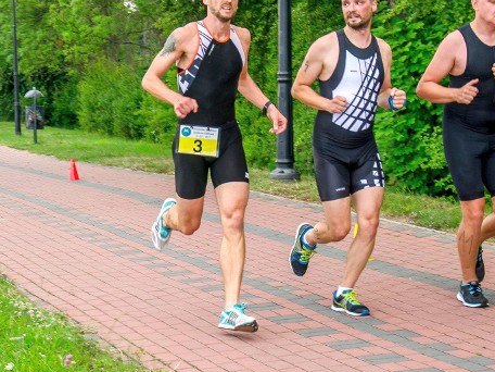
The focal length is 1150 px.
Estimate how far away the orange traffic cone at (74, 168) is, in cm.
1785.9
